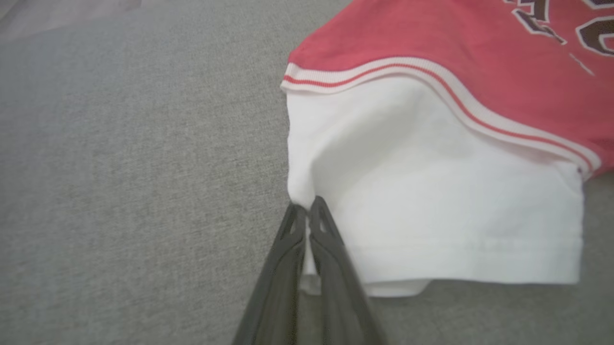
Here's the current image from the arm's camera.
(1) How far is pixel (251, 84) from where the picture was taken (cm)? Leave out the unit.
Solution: 13.8
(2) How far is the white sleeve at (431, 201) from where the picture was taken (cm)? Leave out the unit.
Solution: 9.6
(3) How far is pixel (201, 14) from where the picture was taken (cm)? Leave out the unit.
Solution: 19.0
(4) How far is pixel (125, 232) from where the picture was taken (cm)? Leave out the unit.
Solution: 9.7
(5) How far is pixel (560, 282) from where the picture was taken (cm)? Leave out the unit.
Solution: 8.2
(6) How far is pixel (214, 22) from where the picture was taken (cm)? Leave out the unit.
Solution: 18.0
